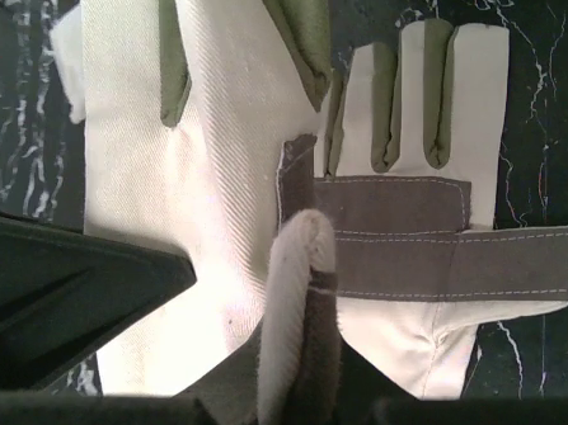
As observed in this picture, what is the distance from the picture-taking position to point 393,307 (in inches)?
11.17

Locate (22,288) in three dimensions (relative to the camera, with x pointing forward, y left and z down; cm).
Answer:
(16.1, 8.3, 2.4)

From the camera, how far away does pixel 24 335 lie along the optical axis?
0.162m

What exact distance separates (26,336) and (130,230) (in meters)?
0.048

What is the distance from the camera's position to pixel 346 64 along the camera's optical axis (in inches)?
13.57

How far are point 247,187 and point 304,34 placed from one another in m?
0.053

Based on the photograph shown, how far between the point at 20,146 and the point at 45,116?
0.047 meters

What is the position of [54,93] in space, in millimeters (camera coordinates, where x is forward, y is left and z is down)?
(530, 235, -122)

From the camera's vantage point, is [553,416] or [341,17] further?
[341,17]

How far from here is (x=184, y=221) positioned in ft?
0.595

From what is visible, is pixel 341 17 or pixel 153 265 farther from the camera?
pixel 341 17

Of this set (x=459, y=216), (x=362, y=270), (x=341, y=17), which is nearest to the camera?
(x=459, y=216)

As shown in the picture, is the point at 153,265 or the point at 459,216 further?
the point at 459,216

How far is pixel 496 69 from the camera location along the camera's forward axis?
0.280m

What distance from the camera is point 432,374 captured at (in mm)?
264

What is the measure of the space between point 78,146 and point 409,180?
0.338 meters

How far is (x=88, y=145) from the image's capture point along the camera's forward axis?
0.590ft

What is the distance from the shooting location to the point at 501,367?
0.254m

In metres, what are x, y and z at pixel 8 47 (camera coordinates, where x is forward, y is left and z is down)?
(0.599, 0.316, -0.189)

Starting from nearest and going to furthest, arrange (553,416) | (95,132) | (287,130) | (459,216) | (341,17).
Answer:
(553,416)
(287,130)
(95,132)
(459,216)
(341,17)

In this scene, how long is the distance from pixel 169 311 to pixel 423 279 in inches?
6.01

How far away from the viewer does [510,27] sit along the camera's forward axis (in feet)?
0.949

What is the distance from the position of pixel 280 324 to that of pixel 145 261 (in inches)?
4.39
